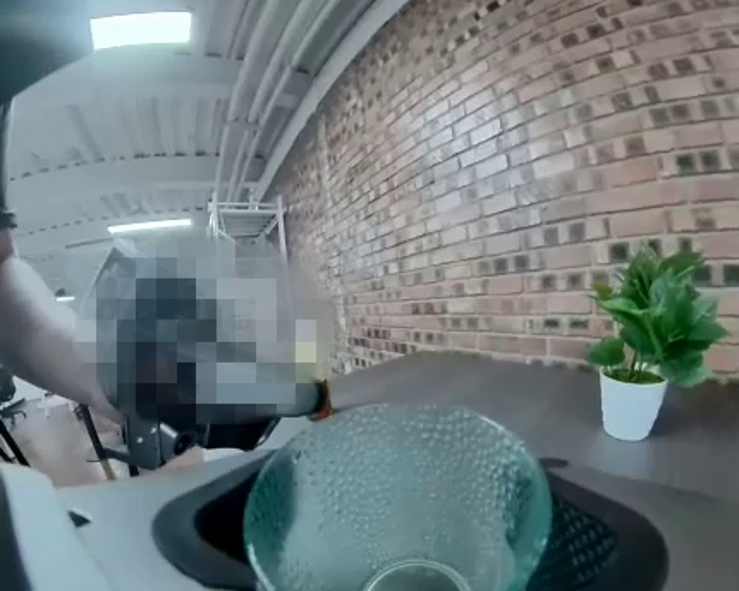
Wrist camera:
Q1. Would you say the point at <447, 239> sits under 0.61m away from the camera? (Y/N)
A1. N

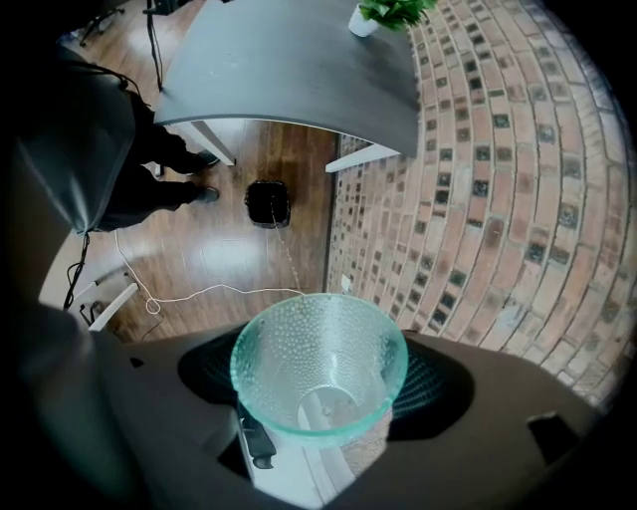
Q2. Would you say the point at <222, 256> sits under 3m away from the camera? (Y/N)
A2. Y

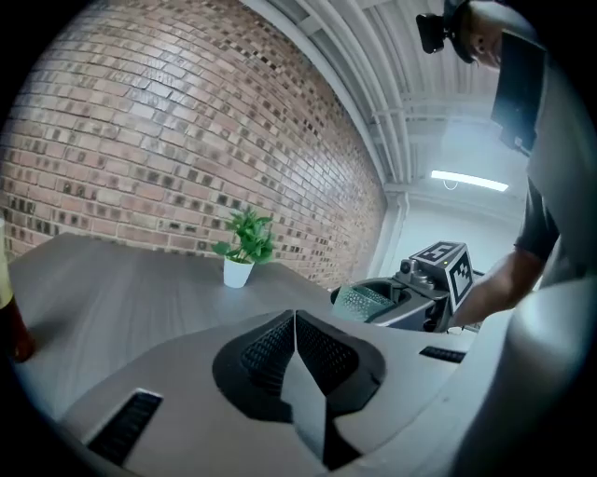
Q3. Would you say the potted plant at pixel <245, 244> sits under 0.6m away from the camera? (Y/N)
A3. Y

